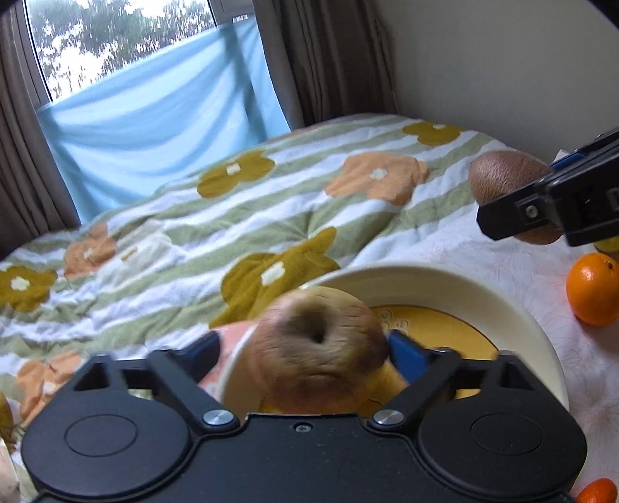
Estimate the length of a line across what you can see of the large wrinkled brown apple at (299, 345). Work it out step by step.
Actual size ≈ 5.5 cm
Edge pixels: (256, 324), (367, 378)
Size in the image = √((367 − 256)² + (378 − 324)²) = 123 px
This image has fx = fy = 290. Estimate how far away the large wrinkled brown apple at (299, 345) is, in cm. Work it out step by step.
Depth = focal length × actual size / size in the image = 290 × 5.5 / 123 = 13.0 cm
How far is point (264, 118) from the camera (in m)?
1.299
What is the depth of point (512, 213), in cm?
9.6
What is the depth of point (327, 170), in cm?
79.1
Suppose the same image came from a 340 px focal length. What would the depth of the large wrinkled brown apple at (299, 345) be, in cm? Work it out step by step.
Depth = focal length × actual size / size in the image = 340 × 5.5 / 123 = 15.2 cm
